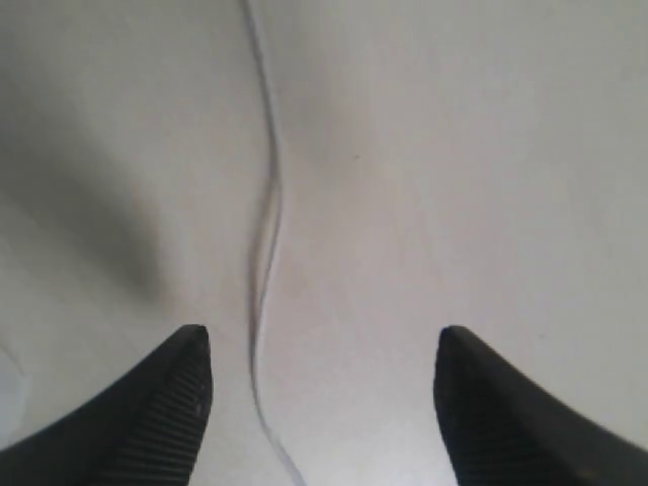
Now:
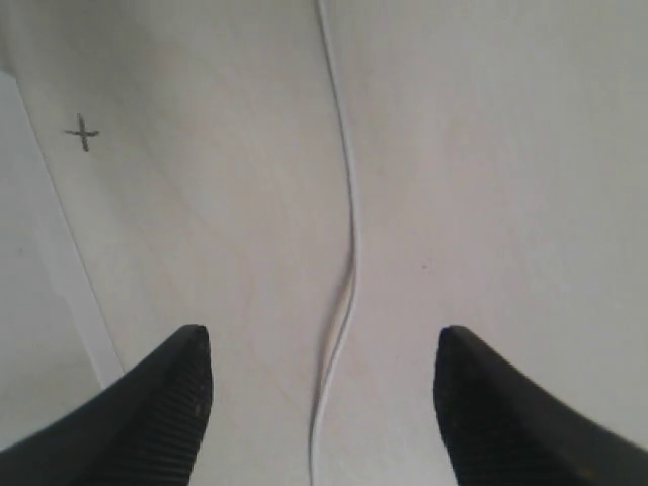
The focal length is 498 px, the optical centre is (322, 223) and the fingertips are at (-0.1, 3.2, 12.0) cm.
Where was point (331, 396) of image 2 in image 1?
[268, 321]
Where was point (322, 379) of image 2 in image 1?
[257, 304]
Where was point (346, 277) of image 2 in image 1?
[270, 189]
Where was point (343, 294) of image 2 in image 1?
[269, 206]
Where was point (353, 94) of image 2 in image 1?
out of view
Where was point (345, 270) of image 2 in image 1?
[268, 181]
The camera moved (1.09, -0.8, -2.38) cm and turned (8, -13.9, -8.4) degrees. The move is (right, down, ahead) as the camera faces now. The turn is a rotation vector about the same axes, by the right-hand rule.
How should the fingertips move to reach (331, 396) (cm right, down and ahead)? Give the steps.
In image 1: (268, 321)
Lens distortion: small
Without the rotation = (268, 321) rotated by (-8, 13.9, 8.4) degrees = (370, 395)
Disparity in x = 370 − 331 = 39 px
Pixels from centre = 370 − 322 = 48 px
Depth = (focal length × move right − pixels from centre × move ahead) / disparity = (498 × 1.09 − 48 × (-2.38)) / 39 = (542.82 − (-114.24)) / 39 = 657.06 / 39 = 16.8 cm
Right of the camera = (x − centre x) × depth / focal length = (331 − 322) × 16.8 / 498 = 0.3 cm
Down from the camera = (y − centre y) × depth / focal length = (396 − 223) × 16.8 / 498 = 5.8 cm
From the fingertips = (right, down, depth) − fingertips = (0.3, 5.8, 16.8) − (-0.1, 3.2, 12.0) = (0.4, 2.6, 4.8) cm
Between the fingers? no
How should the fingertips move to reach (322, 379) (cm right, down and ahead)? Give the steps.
In image 1: (257, 304)
Lens distortion: small
Without the rotation = (257, 304) rotated by (-8, 13.9, 8.4) degrees = (361, 375)
Disparity in x = 361 − 322 = 39 px
Pixels from centre = 361 − 322 = 39 px
Depth = (focal length × move right − pixels from centre × move ahead) / disparity = (498 × 1.09 − 39 × (-2.38)) / 39 = (542.82 − (-92.82)) / 39 = 635.64 / 39 = 16.3 cm
Right of the camera = (x − centre x) × depth / focal length = (322 − 322) × 16.3 / 498 = 0.0 cm
Down from the camera = (y − centre y) × depth / focal length = (379 − 223) × 16.3 / 498 = 5.1 cm
From the fingertips = (right, down, depth) − fingertips = (0.0, 5.1, 16.3) − (-0.1, 3.2, 12.0) = (0.1, 1.9, 4.3) cm
Between the fingers? no
